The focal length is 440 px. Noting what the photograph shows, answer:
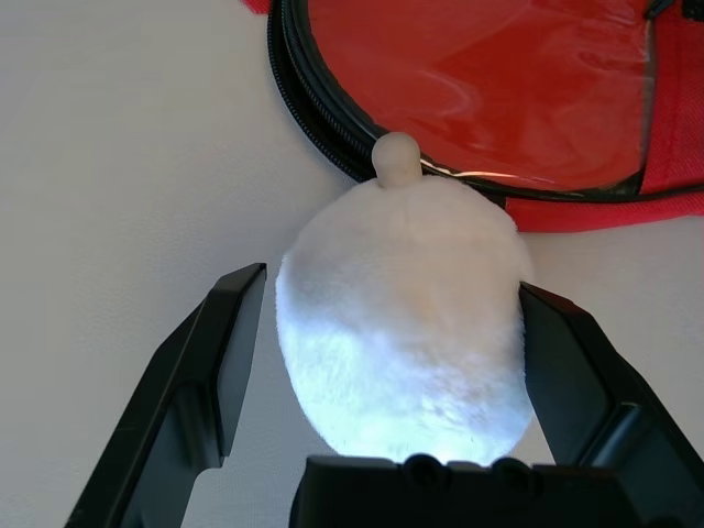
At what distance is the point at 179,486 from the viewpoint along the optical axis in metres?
0.077

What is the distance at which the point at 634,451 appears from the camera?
78 mm

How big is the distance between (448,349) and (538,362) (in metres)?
0.022

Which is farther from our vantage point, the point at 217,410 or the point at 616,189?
the point at 616,189

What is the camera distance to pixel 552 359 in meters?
0.101

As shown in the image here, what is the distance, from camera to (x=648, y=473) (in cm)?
7.5

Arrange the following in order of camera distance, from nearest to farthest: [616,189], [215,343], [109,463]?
[109,463] < [215,343] < [616,189]

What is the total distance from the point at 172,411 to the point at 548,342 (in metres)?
0.083

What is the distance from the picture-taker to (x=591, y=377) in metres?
0.085

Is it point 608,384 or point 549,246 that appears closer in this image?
point 608,384

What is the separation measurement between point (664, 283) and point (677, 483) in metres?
0.133

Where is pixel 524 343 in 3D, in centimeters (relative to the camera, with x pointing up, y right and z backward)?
(-2.1, 4.6, -11.5)

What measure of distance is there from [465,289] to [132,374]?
136 millimetres

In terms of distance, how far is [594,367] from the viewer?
3.35 inches

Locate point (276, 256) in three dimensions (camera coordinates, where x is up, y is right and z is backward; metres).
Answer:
(0.004, -0.030, -0.176)

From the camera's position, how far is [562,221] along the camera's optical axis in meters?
0.167

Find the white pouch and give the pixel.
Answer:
[400, 320]

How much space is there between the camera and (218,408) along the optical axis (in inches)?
3.22
